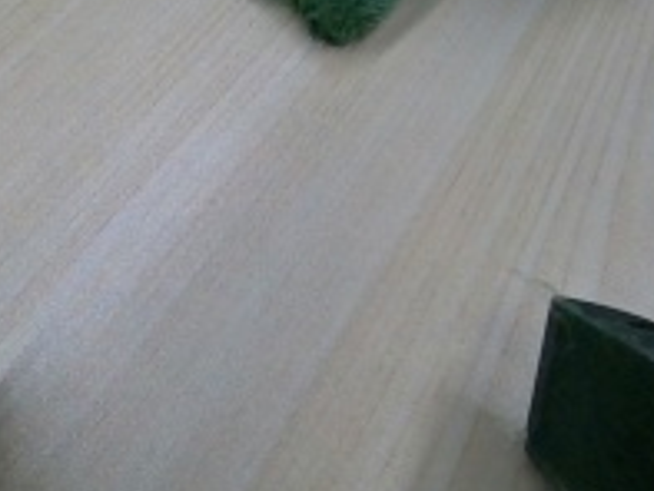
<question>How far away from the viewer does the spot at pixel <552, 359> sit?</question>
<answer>0.09 m</answer>
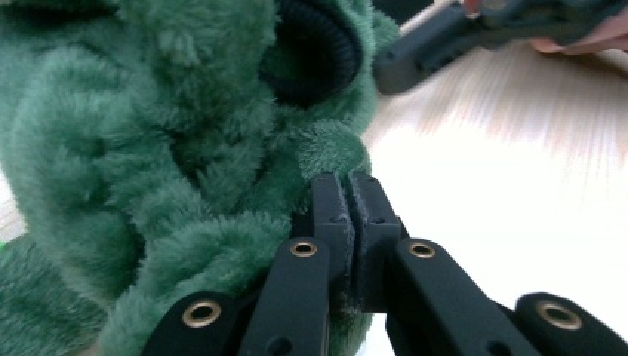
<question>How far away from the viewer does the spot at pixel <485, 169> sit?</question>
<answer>0.14 m</answer>
